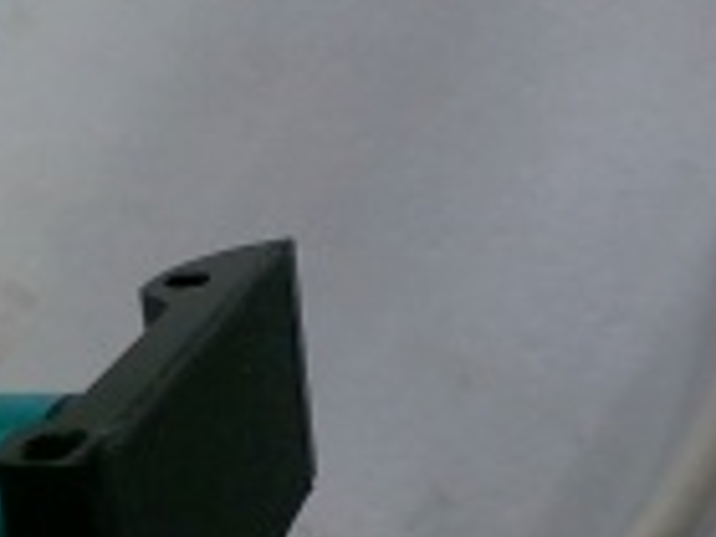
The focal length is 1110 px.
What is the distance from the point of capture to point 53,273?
0.190 meters

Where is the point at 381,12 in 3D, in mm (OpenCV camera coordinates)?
(4, -41, 181)

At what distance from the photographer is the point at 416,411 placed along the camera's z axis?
0.579 feet

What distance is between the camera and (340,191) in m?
0.181

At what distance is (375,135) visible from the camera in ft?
0.590

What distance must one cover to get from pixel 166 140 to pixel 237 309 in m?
0.095

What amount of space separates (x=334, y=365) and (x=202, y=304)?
84mm

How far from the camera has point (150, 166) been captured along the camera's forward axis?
0.187 metres

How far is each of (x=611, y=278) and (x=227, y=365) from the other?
0.302 ft

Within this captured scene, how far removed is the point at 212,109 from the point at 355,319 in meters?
0.040

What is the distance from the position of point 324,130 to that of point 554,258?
0.137ft

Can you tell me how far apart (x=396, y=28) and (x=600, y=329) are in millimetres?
58

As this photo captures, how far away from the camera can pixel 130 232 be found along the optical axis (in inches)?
7.38

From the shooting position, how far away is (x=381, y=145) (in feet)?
0.590

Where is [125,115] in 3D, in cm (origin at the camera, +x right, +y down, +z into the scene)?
(-3.5, -2.4, 18.9)

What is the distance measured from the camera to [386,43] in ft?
0.592

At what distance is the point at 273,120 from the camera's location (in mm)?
184

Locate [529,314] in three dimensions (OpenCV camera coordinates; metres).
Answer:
(0.027, 0.007, 0.173)
